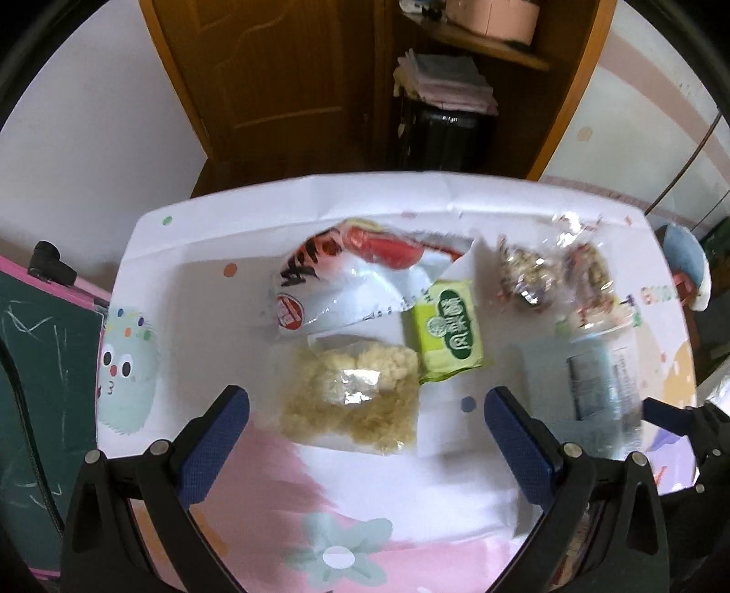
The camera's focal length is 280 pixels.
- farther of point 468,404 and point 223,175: point 223,175
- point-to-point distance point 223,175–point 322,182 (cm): 121.7
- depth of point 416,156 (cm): 89.2
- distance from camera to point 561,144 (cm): 51.4
